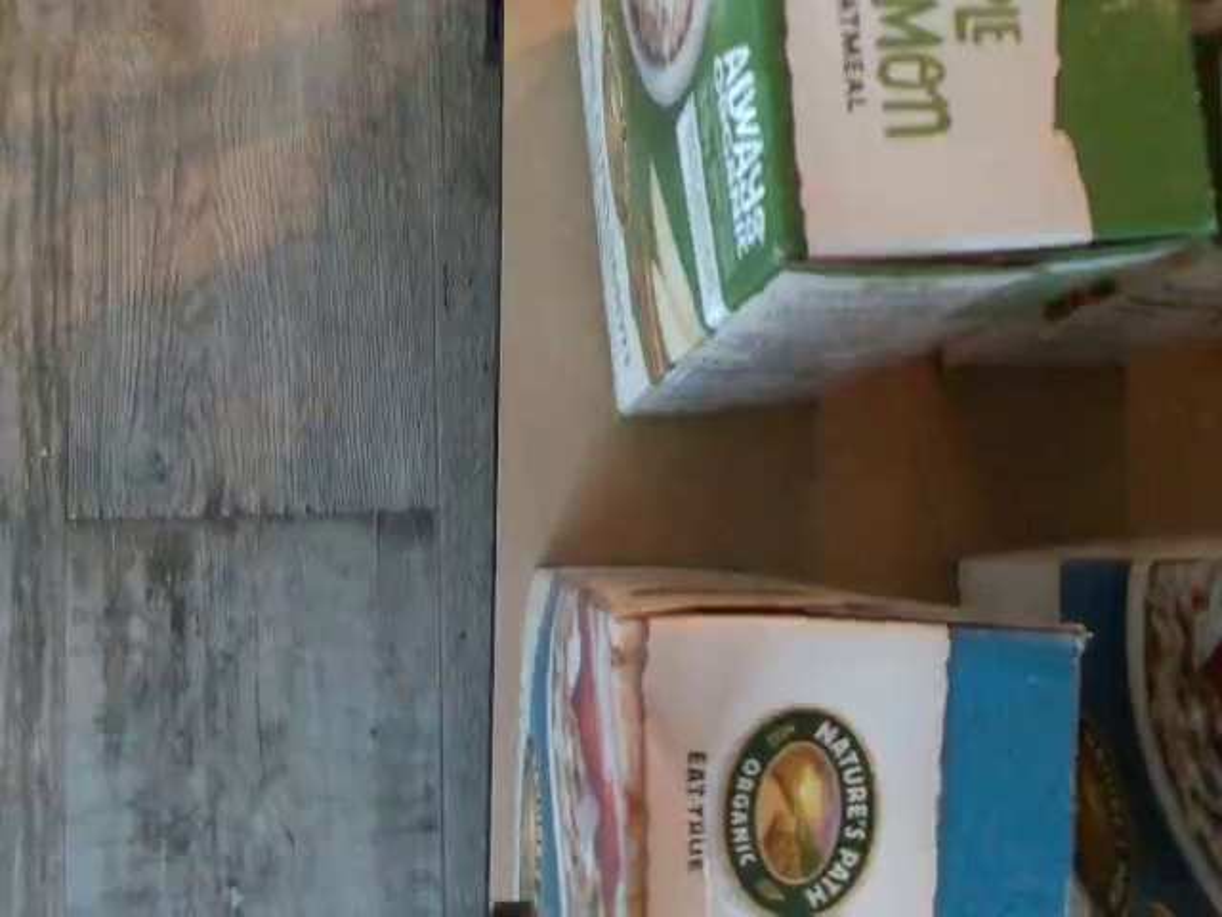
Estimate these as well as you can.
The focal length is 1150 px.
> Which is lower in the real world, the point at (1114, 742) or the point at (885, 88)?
The point at (1114, 742)
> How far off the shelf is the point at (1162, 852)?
Around 0.113 meters
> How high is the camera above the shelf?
Around 0.354 meters
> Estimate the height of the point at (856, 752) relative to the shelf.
Around 0.197 meters
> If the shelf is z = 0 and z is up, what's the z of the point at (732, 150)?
Around 0.189 meters
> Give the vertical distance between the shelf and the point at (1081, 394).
Around 0.000 meters
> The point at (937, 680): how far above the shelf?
Around 0.199 meters
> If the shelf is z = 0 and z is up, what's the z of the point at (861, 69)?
Around 0.201 meters
